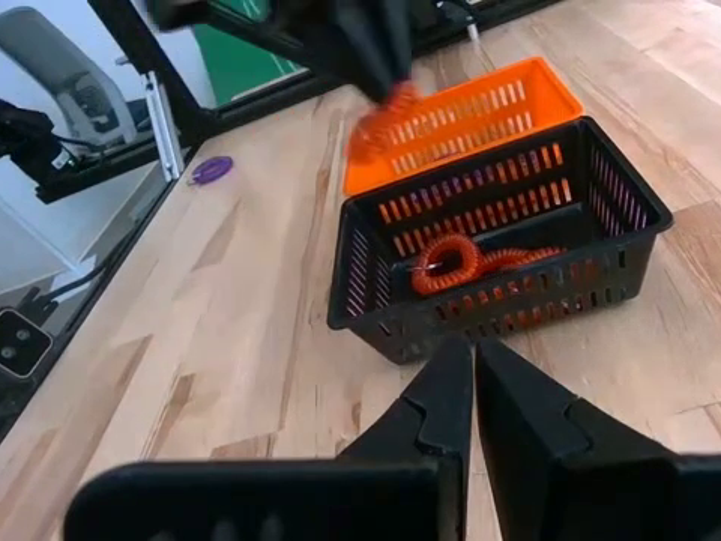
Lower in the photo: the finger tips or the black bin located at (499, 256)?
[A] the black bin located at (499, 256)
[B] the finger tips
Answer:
B
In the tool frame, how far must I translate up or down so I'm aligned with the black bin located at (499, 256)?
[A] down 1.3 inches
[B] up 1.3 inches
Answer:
A
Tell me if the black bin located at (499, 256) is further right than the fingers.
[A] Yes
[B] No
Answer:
A
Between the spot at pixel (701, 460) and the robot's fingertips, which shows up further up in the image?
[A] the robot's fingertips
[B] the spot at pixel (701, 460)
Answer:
A
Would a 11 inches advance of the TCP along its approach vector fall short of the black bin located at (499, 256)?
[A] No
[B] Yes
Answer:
A
